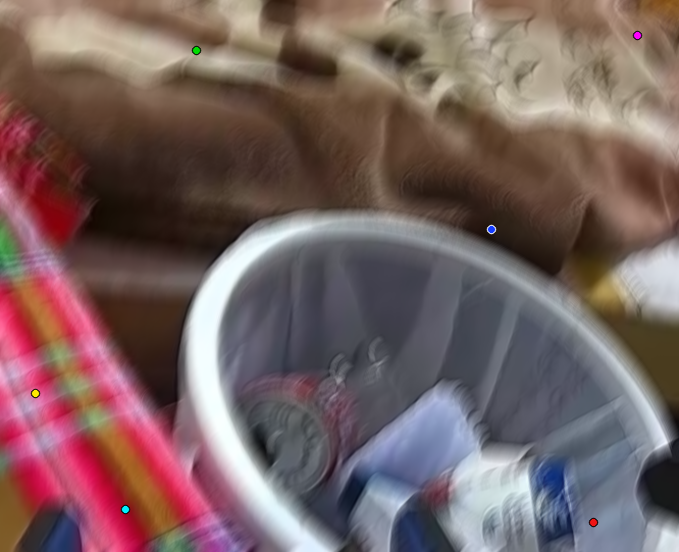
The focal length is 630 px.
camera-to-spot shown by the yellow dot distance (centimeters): 19
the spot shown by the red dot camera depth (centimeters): 29
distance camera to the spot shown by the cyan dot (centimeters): 17
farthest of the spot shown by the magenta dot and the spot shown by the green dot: spot shown by the magenta dot
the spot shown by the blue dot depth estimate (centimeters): 60
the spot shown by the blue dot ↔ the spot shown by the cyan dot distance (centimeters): 50
